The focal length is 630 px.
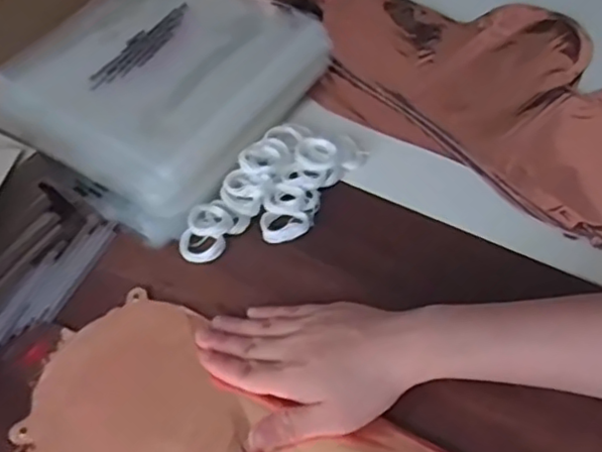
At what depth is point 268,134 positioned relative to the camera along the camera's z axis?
0.539 metres

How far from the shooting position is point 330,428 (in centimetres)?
38.3

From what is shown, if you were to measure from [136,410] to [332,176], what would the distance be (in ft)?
0.718

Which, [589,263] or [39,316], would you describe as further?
[39,316]

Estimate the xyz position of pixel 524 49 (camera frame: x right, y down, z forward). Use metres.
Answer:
(0.213, -0.169, 0.565)

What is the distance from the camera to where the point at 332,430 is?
1.256 ft

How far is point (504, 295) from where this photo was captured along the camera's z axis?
439mm

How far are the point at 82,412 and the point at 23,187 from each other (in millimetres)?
173

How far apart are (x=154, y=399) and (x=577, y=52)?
0.458 metres

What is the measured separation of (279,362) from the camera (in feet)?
1.339

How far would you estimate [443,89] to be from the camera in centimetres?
55.3

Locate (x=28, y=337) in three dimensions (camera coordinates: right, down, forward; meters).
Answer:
(-0.184, 0.077, 0.492)

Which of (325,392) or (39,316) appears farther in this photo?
(39,316)

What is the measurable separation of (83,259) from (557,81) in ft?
1.396

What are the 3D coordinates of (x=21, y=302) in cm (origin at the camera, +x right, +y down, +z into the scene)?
(-19.6, 5.5, 51.0)

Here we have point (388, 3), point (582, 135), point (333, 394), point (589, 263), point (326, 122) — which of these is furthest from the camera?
point (388, 3)

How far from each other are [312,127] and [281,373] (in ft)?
0.744

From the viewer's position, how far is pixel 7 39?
590 mm

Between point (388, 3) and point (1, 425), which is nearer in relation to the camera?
point (1, 425)

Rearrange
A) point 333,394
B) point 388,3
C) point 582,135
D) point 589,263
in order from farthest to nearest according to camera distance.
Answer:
point 388,3 → point 582,135 → point 589,263 → point 333,394

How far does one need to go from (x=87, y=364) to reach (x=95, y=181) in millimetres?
145

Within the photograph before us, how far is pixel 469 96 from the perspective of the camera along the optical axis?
0.549 meters

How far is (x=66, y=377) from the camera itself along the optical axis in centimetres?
46.5
